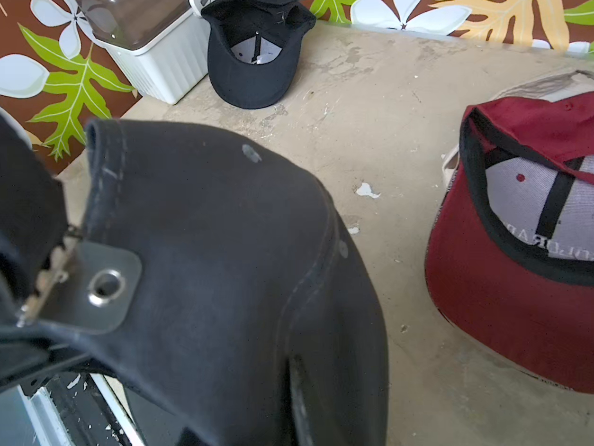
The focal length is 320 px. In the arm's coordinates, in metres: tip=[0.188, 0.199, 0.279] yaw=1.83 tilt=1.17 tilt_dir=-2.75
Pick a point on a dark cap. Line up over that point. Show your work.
Dark cap: at (221, 255)
Spot straight below the gripper: (340, 443)
Gap right in the picture: about -0.001 m
Gap up in the picture: about 0.021 m
Picture right, in the arm's axes = (cos(yaw), sin(yaw)) = (cos(1.83), sin(1.83)) = (-0.256, 0.967)
Picture up, in the arm's axes = (-sin(yaw), cos(yaw)) = (-0.967, -0.256)
Move = gap right * picture right + gap up * picture up = -0.001 * (-0.256, 0.967) + 0.021 * (-0.967, -0.256) = (-0.020, -0.006) m
Target = tip + move = (0.188, 0.199) + (-0.020, -0.006) = (0.168, 0.193) m
Distance to move = sqrt((-0.020)^2 + (-0.006)^2) = 0.021 m
Lined up to begin with (within 0.02 m)? 0.021 >= 0.02, so no
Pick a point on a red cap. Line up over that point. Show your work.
Red cap: at (564, 330)
Spot straight below the gripper: (340, 443)
Gap right in the picture: about 0.190 m
Gap up in the picture: about 0.064 m
Picture right, in the arm's axes = (cos(yaw), sin(yaw)) = (cos(1.83), sin(1.83)) = (-0.256, 0.967)
Picture up, in the arm's axes = (-sin(yaw), cos(yaw)) = (-0.967, -0.256)
Move = gap right * picture right + gap up * picture up = 0.190 * (-0.256, 0.967) + 0.064 * (-0.967, -0.256) = (-0.111, 0.167) m
Target = tip + move = (0.188, 0.199) + (-0.111, 0.167) = (0.077, 0.366) m
Distance to move = sqrt((-0.111)^2 + 0.167^2) = 0.201 m
Lined up to begin with (within 0.02 m)? 0.201 >= 0.02, so no
